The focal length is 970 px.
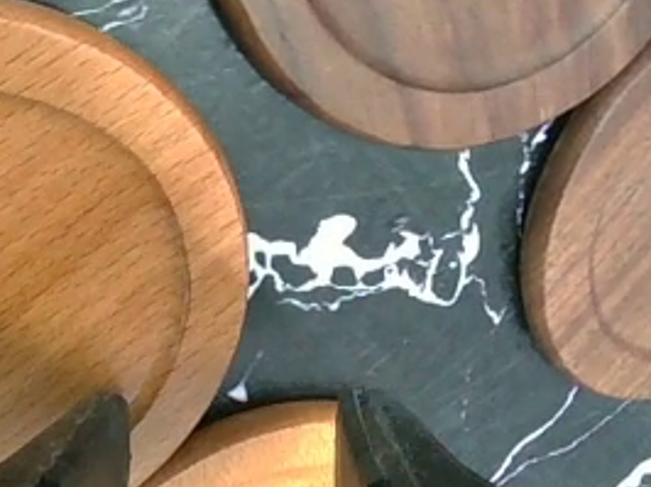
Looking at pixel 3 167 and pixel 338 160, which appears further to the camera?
pixel 338 160

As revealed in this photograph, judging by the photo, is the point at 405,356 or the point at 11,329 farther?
the point at 405,356

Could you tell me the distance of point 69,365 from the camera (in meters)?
0.141

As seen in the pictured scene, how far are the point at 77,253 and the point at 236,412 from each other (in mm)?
49

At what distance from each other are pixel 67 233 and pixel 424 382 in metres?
0.082

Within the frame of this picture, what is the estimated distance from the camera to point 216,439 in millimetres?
163

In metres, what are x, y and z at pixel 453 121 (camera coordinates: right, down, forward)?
(0.020, -0.019, 0.151)

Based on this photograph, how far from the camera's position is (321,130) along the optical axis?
151 millimetres

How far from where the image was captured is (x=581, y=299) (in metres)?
0.183

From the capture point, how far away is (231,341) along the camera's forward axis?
0.151 metres

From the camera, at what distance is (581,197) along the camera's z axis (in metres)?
0.171

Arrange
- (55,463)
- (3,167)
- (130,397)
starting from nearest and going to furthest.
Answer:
(55,463)
(3,167)
(130,397)

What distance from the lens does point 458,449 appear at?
0.199 metres

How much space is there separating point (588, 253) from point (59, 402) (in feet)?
0.320

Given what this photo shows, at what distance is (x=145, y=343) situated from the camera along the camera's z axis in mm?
145

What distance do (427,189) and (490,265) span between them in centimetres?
2.4

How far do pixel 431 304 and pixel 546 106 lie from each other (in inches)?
1.65

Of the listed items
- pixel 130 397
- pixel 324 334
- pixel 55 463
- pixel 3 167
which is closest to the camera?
pixel 55 463

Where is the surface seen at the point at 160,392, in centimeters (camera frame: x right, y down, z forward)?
(-2.6, 2.3, 14.9)

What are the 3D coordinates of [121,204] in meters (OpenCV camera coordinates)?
(-0.028, -0.005, 0.133)

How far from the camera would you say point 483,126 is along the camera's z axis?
15.4 cm

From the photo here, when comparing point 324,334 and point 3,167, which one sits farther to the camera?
point 324,334

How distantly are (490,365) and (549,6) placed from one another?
7.3 centimetres
